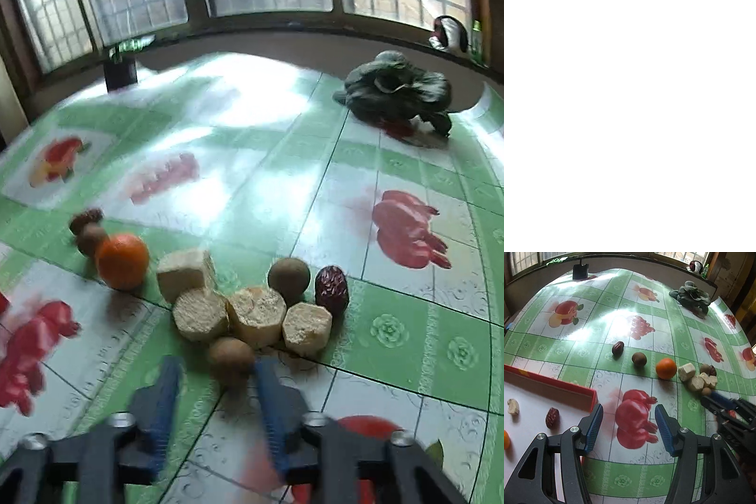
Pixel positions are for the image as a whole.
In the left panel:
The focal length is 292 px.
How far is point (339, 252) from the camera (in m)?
0.17
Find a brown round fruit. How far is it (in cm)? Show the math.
Pixel: (289, 275)
Edge pixels: (276, 261), (304, 294)
Span in pixels = sqrt((304 - 276)^2 + (294 - 261)^2) = 43 px
True span ≈ 2.3 cm
Depth = focal length * true span / span in pixels = 292 * 2.3 / 43 = 15.6 cm
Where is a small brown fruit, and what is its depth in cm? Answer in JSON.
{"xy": [232, 357], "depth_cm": 12.6}
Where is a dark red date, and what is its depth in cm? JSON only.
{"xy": [331, 285], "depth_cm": 14.3}
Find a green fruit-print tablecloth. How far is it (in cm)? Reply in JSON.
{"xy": [422, 333], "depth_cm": 13.1}
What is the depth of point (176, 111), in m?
0.35
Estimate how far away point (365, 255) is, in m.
0.17
